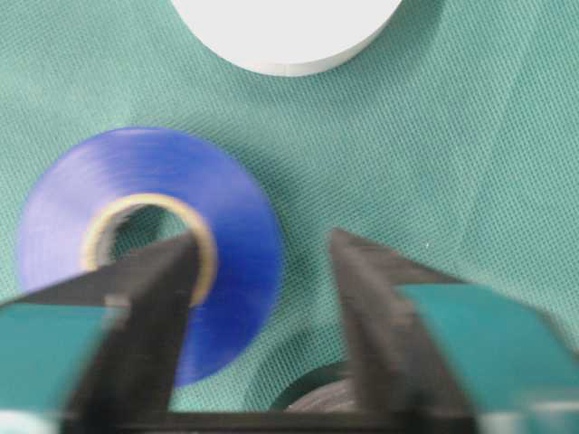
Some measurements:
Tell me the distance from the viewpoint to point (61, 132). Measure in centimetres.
I'd estimate 18.2 cm.
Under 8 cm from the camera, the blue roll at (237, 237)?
Nope.
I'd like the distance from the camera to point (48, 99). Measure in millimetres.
It's roughly 181 mm from the lens.
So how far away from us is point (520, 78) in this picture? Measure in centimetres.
Its depth is about 18.2 cm.
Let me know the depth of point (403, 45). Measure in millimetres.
The camera is 182 mm from point (403, 45).
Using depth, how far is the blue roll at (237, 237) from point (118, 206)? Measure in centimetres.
I'd say 3.4 cm.
